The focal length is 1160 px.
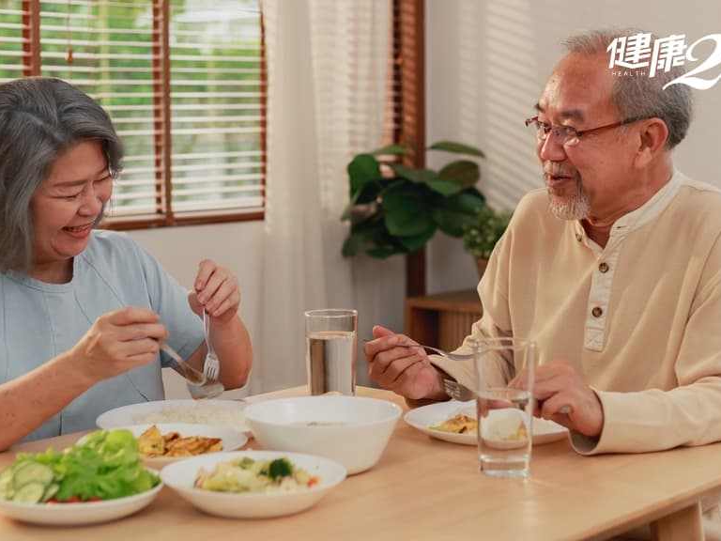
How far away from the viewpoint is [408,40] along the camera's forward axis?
467 cm

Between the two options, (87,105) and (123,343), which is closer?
(123,343)

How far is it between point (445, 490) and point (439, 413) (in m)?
0.40

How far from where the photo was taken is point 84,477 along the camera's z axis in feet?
4.52

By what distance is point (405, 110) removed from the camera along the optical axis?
4.72m

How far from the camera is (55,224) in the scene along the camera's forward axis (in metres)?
2.03

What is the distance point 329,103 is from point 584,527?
3164 millimetres

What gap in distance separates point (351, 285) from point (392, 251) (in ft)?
0.89

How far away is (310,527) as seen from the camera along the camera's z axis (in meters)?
1.36

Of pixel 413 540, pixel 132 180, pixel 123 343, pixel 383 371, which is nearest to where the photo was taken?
pixel 413 540

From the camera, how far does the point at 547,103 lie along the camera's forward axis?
2.20 meters

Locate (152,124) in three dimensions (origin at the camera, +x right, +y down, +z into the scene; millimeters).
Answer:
(-720, -506, 4005)

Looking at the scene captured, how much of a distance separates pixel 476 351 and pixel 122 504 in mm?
498

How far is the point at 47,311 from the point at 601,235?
1.04 m

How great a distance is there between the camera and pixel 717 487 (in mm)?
1575

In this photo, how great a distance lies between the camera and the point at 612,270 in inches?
83.3

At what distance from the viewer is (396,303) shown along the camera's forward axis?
15.6ft

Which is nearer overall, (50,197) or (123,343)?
(123,343)

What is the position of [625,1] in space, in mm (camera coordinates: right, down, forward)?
(905, -918, 3969)

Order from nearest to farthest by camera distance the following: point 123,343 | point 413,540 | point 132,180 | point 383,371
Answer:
point 413,540, point 123,343, point 383,371, point 132,180

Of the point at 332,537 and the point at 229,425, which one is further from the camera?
the point at 229,425

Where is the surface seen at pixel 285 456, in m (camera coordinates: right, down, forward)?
(-0.10, 0.24, 1.51)

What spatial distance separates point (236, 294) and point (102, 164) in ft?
1.11
